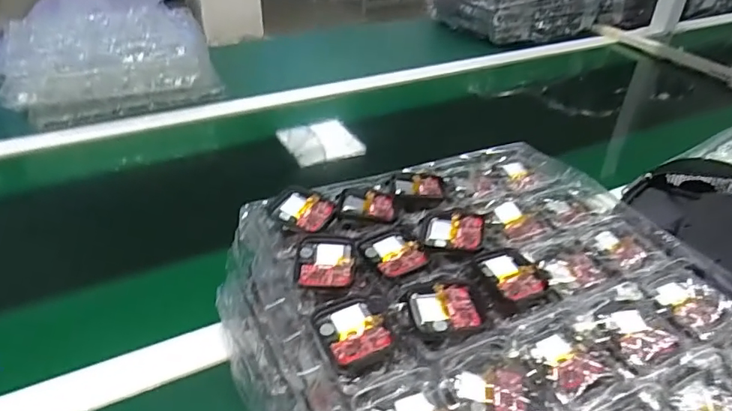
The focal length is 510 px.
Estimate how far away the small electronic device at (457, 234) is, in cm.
35.0
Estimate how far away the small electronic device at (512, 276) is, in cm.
32.2
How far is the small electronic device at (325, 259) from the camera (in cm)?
31.9
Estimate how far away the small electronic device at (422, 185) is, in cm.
40.1
